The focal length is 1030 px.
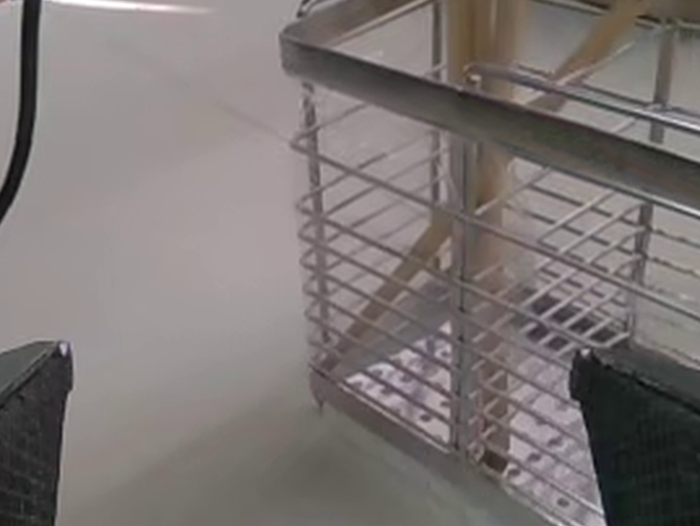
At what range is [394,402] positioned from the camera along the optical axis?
1.210 ft

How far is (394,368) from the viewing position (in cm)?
37.3

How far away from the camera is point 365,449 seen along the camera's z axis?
35.5cm

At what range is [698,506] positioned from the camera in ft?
0.268

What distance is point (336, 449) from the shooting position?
355 millimetres

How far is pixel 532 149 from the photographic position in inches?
8.91

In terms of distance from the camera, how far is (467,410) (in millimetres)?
326

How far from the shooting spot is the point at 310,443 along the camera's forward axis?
14.02 inches
